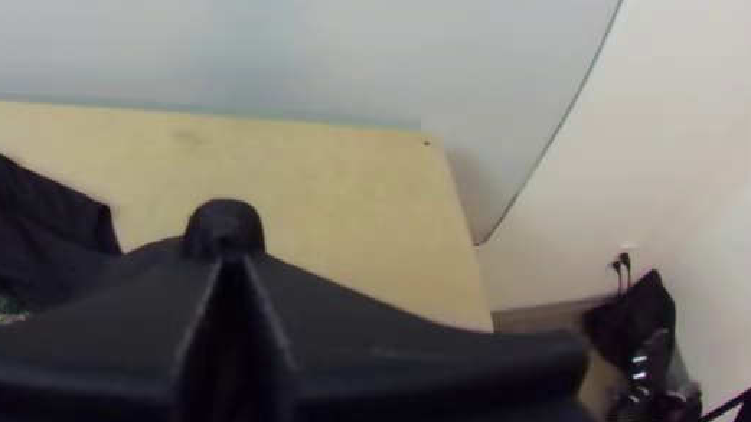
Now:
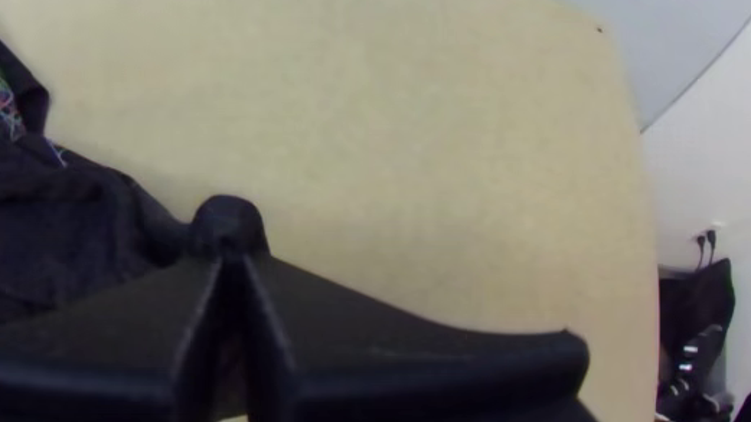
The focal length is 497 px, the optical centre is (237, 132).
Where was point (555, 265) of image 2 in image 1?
hidden
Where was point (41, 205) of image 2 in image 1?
hidden
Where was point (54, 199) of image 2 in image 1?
hidden
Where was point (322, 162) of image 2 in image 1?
hidden
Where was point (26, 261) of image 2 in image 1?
hidden
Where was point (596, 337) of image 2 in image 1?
hidden
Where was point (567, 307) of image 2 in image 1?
hidden
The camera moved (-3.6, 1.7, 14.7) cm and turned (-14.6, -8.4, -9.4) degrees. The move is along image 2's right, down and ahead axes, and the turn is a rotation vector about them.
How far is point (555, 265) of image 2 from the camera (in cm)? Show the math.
Same point in image 1: hidden, so can't triangulate
Depth by eye ≈ 26.7 cm
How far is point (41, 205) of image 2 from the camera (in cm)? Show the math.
Same point in image 1: hidden, so can't triangulate
Depth by eye ≈ 25.3 cm
